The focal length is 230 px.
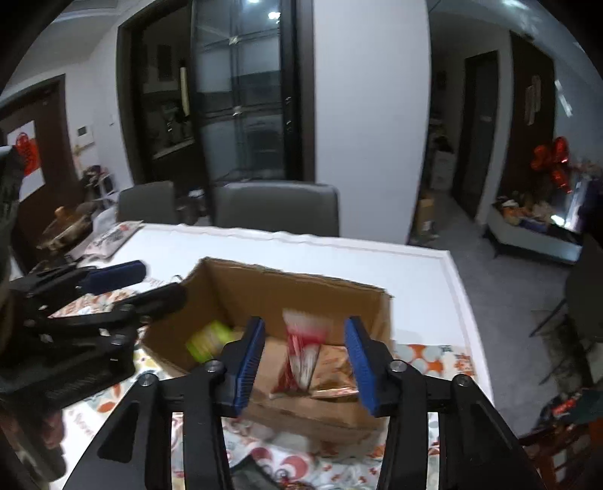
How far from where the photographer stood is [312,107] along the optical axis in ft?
3.353

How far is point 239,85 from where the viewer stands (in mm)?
1075

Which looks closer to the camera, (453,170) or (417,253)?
(417,253)

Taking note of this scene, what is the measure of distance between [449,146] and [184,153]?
3497 mm

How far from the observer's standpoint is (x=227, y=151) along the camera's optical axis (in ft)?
4.516

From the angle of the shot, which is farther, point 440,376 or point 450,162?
point 450,162

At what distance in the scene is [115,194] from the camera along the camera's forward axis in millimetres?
1512

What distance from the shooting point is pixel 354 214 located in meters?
1.365

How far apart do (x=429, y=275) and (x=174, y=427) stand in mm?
560

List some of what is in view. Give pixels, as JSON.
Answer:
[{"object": "red-and-white packet", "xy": [301, 350]}]

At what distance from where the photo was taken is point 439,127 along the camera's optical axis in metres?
2.706

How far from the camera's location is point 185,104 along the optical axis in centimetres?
239.8

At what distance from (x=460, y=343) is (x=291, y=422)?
330 millimetres

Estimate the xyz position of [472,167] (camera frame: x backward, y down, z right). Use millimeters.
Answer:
(-2195, -1159, 2099)

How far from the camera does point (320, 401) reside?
26.7 centimetres

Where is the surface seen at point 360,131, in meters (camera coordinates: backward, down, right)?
(-1.055, -0.666, 0.286)

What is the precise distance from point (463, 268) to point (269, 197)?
1668 mm
